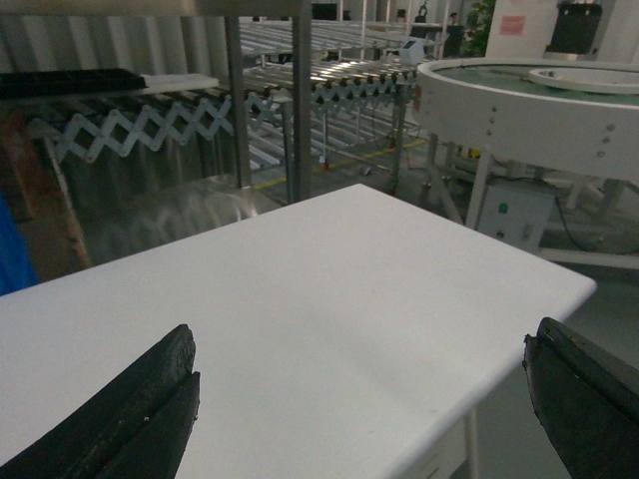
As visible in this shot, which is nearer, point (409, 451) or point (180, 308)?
point (409, 451)

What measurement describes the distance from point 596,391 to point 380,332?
415 millimetres

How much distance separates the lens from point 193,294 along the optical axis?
55.6 centimetres

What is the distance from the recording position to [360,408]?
392 mm

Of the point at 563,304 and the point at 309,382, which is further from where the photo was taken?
the point at 563,304

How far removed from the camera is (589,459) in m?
0.082

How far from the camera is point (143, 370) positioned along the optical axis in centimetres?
8.0

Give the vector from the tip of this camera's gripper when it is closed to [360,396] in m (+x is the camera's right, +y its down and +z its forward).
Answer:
(0.024, 0.126, 0.304)

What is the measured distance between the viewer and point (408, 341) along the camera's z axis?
474 millimetres

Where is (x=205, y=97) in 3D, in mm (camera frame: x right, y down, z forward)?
(-475, -584, 1558)

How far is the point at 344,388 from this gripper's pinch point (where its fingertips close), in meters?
0.335

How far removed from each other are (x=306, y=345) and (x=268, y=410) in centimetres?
9.6

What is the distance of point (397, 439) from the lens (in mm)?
364

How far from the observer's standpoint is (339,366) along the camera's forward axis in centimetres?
43.9

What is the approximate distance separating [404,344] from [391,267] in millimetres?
168

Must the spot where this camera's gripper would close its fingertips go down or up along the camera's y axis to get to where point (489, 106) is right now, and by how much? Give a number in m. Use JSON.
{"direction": "up", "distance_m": 0.571}

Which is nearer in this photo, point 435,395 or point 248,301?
point 435,395

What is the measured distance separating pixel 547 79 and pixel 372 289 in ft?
6.229

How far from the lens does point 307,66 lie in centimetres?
108.3

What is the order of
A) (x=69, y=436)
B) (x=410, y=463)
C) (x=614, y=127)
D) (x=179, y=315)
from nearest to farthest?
(x=69, y=436) → (x=410, y=463) → (x=179, y=315) → (x=614, y=127)

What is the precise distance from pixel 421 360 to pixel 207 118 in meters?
1.425

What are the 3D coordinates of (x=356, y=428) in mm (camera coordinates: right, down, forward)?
(26, 167, 373)

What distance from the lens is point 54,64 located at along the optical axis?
1791 mm

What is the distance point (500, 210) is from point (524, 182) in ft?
0.513

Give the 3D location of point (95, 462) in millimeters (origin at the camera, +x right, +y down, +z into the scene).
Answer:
(-37, 34, 64)

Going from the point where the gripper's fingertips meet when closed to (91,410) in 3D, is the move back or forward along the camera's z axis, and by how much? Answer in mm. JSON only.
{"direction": "back", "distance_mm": 29}

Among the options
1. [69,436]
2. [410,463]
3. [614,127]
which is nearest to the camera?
[69,436]
